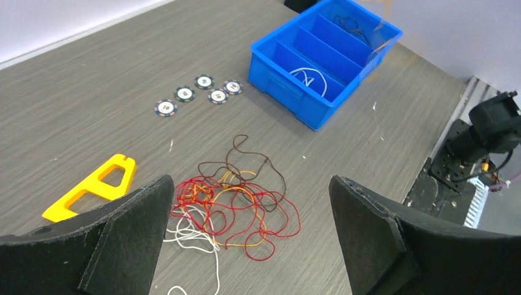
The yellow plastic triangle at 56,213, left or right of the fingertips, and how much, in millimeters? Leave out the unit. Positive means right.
-277
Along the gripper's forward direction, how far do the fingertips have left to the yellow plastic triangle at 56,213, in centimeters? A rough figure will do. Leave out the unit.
8
